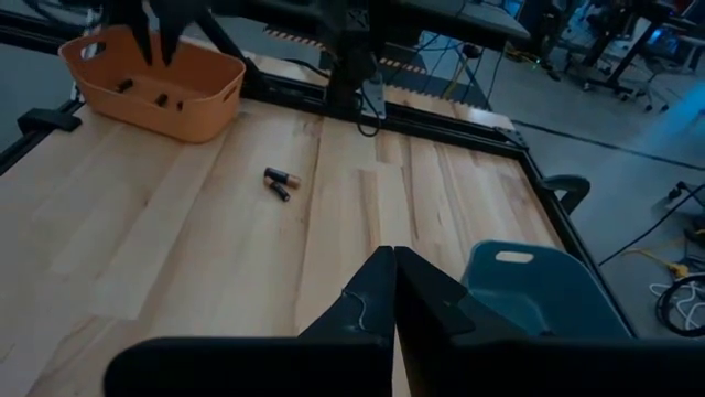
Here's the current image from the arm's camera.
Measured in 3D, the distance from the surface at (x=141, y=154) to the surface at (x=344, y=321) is 0.486m.
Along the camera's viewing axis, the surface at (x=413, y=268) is 0.088m out.
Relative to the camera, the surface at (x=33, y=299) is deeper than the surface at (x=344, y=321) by 0.239m.
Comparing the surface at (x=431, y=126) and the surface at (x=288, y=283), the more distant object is the surface at (x=431, y=126).
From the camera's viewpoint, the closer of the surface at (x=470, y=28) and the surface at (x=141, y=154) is the surface at (x=141, y=154).
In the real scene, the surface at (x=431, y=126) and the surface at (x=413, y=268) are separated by 0.622m, point to point.
